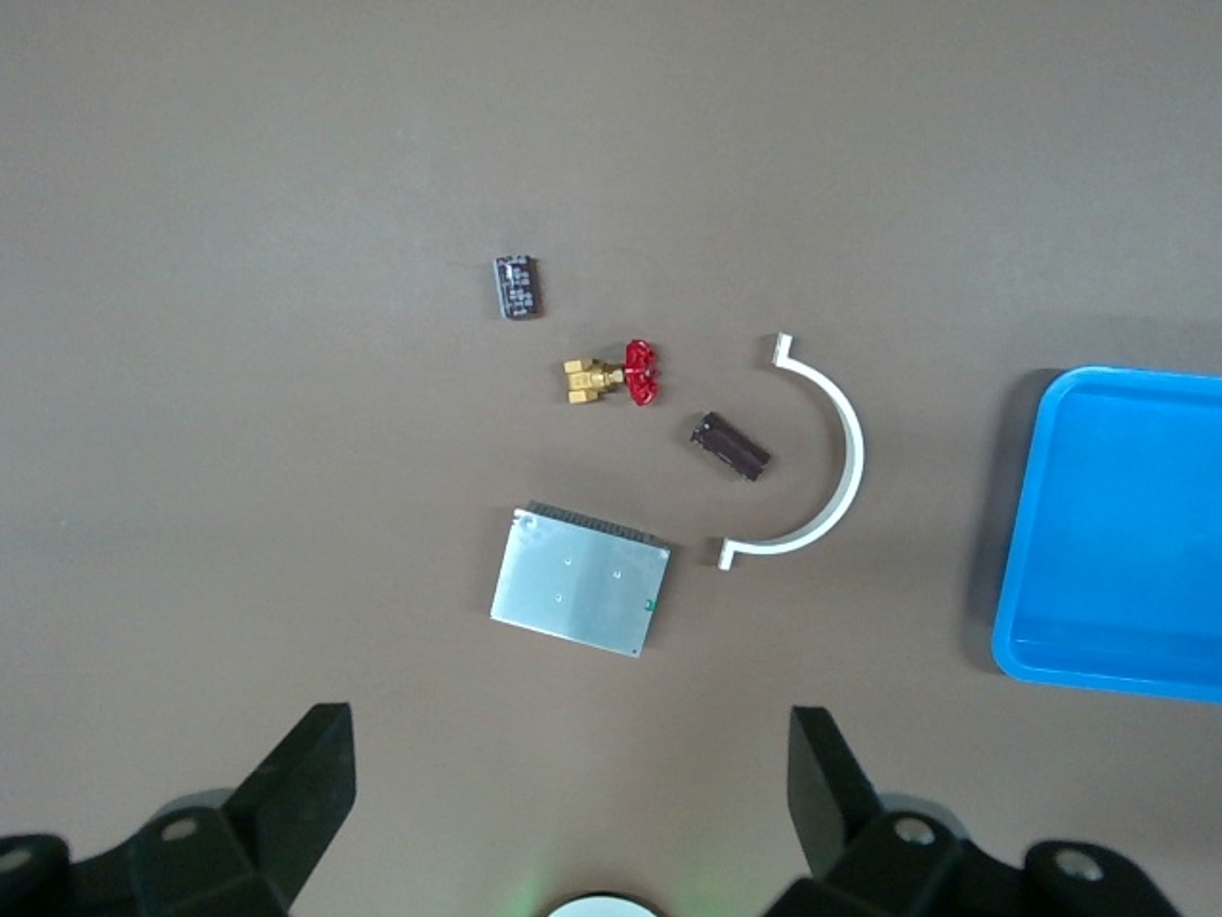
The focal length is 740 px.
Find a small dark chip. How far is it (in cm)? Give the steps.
Position in the image: (718, 438)
Endpoints: (700, 424), (762, 469)
Size in pixels = √((762 - 700)² + (469 - 424)²) = 77 px
Physical size ≈ 6.1 cm
Distance from the camera = focal length · physical size / size in pixels = 740 · 6.1 / 77 = 58.6 cm
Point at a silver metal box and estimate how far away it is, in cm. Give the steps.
Position in the image: (579, 581)
Endpoints: (505, 558), (656, 599)
Size in pixels = √((656 - 505)² + (599 - 558)²) = 156 px
Physical size ≈ 12.8 cm
Distance from the camera = focal length · physical size / size in pixels = 740 · 12.8 / 156 = 60.7 cm
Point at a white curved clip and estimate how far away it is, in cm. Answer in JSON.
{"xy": [804, 535], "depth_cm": 60.7}
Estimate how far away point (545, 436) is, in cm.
62.5
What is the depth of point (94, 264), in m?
0.617
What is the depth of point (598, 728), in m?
0.670
